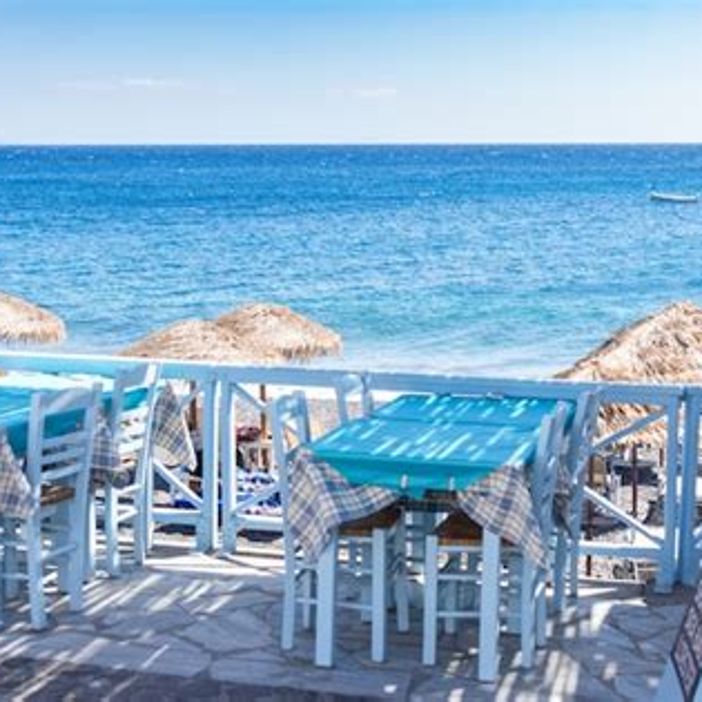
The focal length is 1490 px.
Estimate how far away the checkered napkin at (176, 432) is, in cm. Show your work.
Endpoints: (167, 383), (186, 470)
Physical span ≈ 39.9 cm
Apparent span = √((186 - 167)² + (470 - 383)²) = 89 px
Distance from the camera = focal length × physical span / apparent span = 1490 × 39.9 / 89 = 668.0 cm
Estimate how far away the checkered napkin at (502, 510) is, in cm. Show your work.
Endpoints: (511, 466), (539, 566)
Physical span ≈ 35.2 cm
Apparent span = √((539 - 511)² + (566 - 466)²) = 104 px
Distance from the camera = focal length × physical span / apparent span = 1490 × 35.2 / 104 = 504.3 cm
